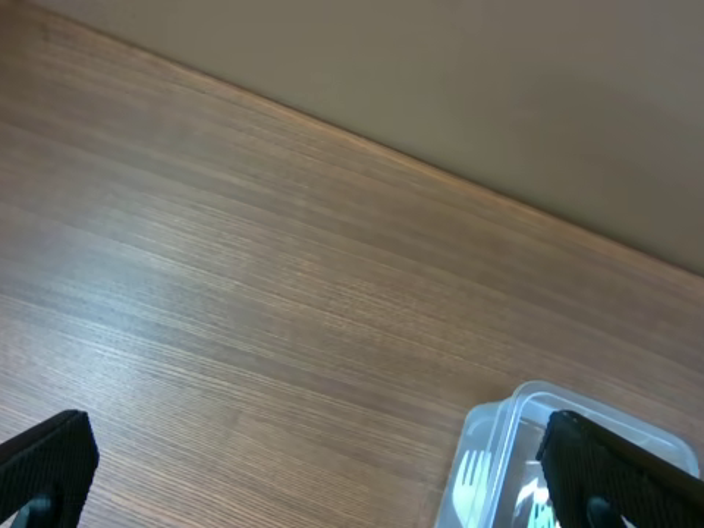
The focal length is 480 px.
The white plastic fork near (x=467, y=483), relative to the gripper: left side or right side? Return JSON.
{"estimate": "right"}
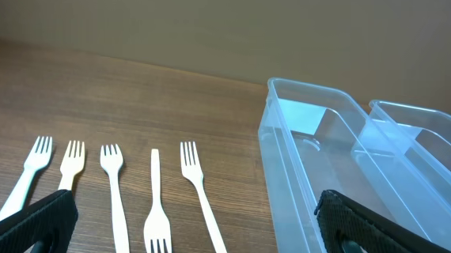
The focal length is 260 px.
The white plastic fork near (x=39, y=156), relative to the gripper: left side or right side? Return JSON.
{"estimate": "left"}
